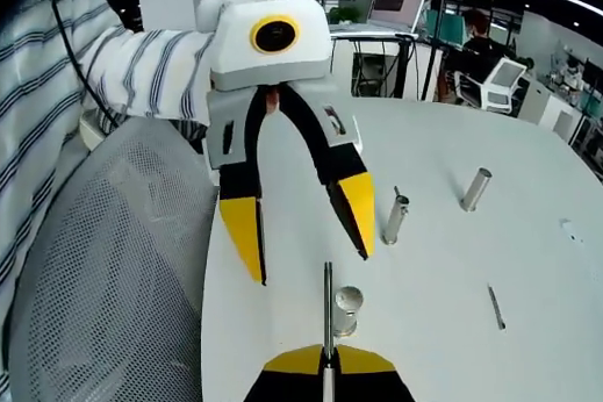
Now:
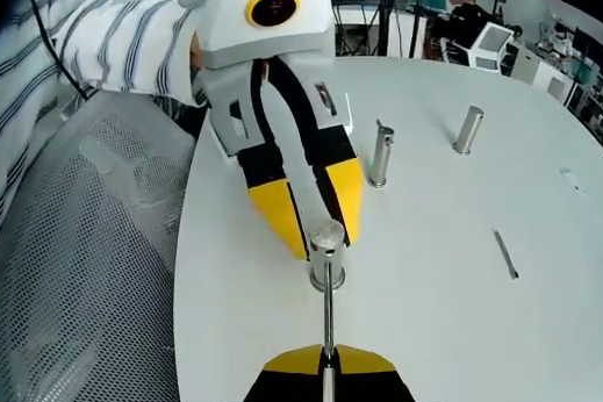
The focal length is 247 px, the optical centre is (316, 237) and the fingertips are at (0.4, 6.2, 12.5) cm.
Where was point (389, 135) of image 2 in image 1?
[405, 204]
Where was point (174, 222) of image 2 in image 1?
[198, 251]
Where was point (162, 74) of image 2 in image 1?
[186, 101]
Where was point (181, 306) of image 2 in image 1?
[210, 337]
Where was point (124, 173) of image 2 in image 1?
[150, 199]
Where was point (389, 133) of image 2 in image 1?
[405, 202]
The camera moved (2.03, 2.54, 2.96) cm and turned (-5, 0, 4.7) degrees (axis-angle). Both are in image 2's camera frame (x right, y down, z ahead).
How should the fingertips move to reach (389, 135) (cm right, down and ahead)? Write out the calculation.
Match in image 1: (405, 204)
Lens distortion: too large to triangulate
Depth by eye ≈ 18.1 cm
Right of the camera ≈ 5.9 cm
Down from the camera ≈ -8.3 cm
From the fingertips = (right, down, depth) − fingertips = (5.9, -8.3, 18.1) − (0.4, 6.2, 12.5) = (5.5, -14.5, 5.6) cm
Between the fingers? no
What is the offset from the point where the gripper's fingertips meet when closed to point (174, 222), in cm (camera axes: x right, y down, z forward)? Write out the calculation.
Match in image 1: (198, 251)
Lens distortion: too large to triangulate
Depth by eye ≈ 25.8 cm
Right of the camera ≈ -16.8 cm
Down from the camera ≈ -1.8 cm
From the fingertips = (right, down, depth) − fingertips = (-16.8, -1.8, 25.8) − (0.4, 6.2, 12.5) = (-17.2, -8.0, 13.3) cm
Between the fingers? no
